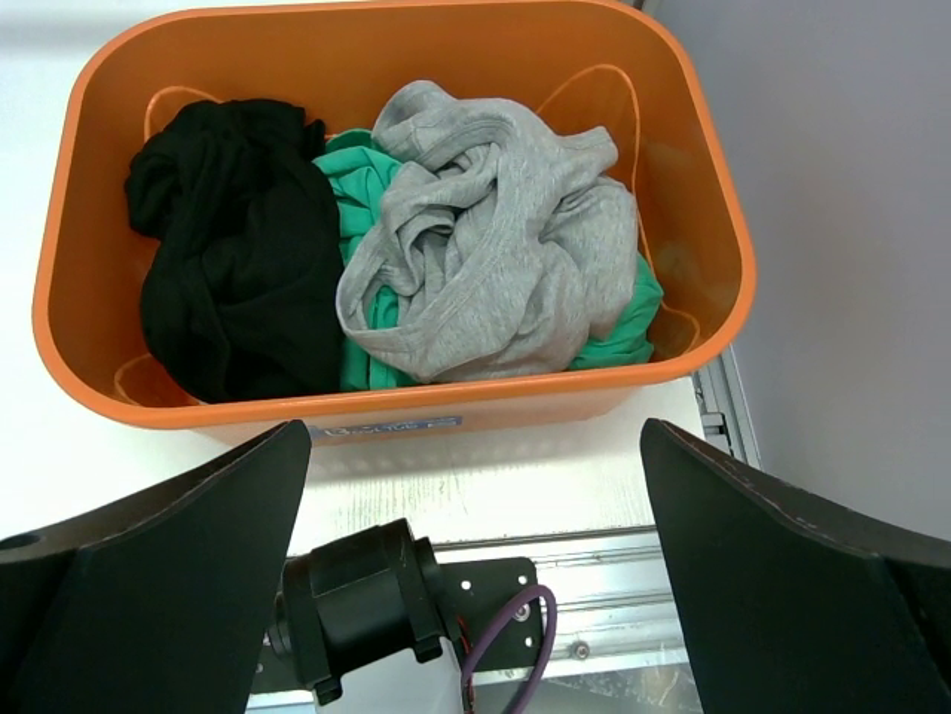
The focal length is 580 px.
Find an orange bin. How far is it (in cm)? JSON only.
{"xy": [335, 60], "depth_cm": 40.5}
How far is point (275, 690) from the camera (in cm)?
37.2
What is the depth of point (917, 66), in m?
0.30
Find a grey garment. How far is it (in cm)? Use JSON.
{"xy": [500, 241], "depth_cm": 30.8}
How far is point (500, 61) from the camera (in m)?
0.42
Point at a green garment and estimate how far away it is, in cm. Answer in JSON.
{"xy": [358, 170], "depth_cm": 37.3}
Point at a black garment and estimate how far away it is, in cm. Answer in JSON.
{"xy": [226, 186], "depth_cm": 34.8}
